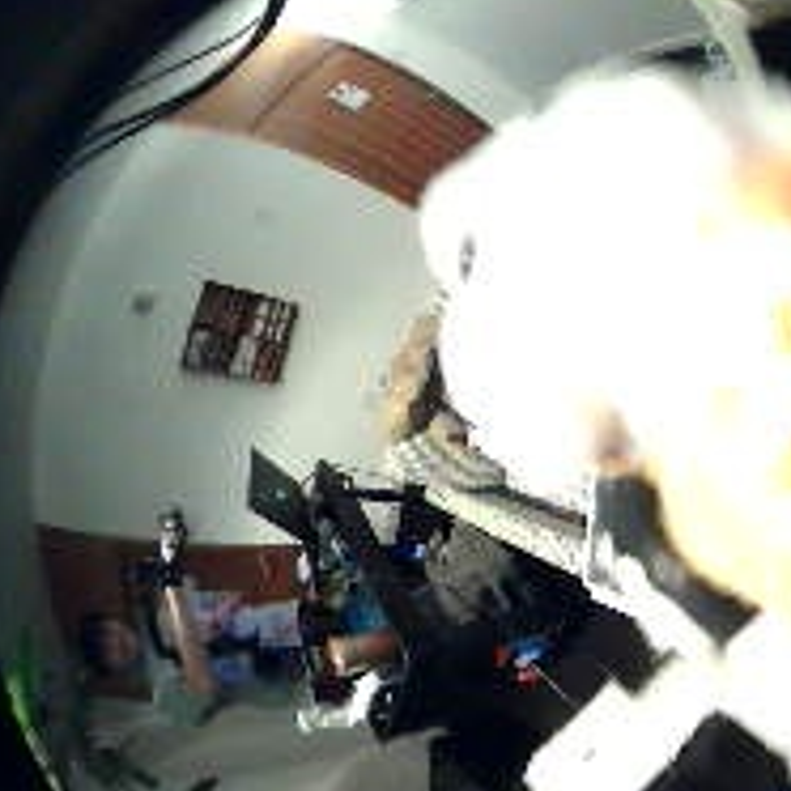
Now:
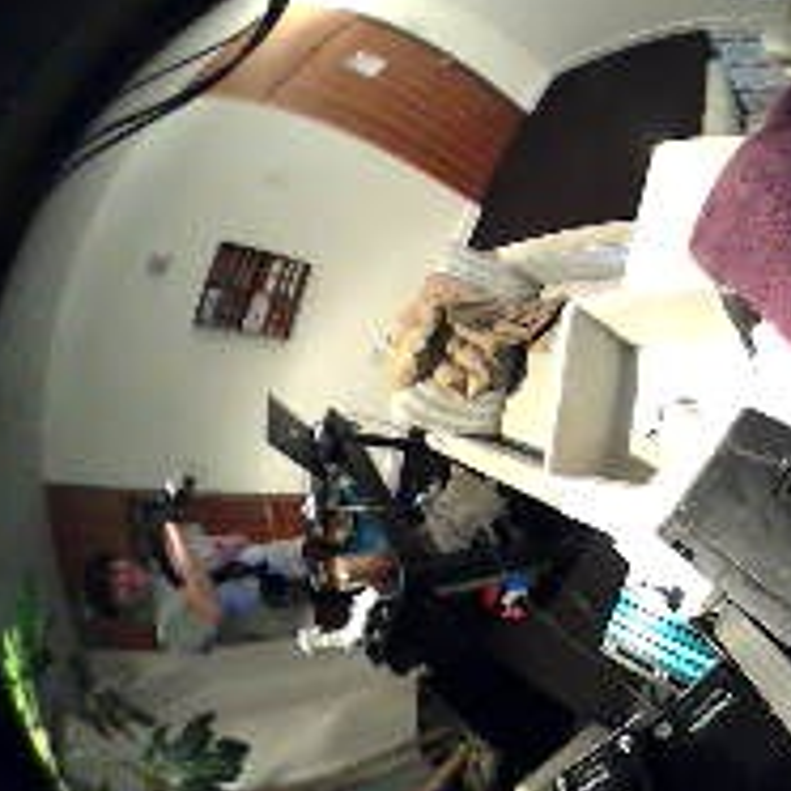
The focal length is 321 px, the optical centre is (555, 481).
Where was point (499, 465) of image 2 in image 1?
[503, 523]
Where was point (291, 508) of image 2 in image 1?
[287, 562]
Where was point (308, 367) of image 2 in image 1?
[298, 413]
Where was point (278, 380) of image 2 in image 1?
[267, 427]
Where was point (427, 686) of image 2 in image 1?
[439, 750]
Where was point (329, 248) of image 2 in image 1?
[321, 286]
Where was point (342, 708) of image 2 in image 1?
[350, 767]
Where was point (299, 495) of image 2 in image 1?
[295, 548]
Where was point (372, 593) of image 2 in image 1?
[373, 678]
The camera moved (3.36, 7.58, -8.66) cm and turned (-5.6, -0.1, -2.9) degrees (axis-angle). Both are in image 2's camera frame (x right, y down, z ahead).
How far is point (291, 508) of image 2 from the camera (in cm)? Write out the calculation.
In image 1: (287, 562)
Lens distortion: too large to triangulate
Depth ≈ 184.3 cm
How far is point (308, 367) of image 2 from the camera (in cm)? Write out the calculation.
In image 1: (298, 413)
Lens distortion: too large to triangulate
Depth ≈ 180.9 cm
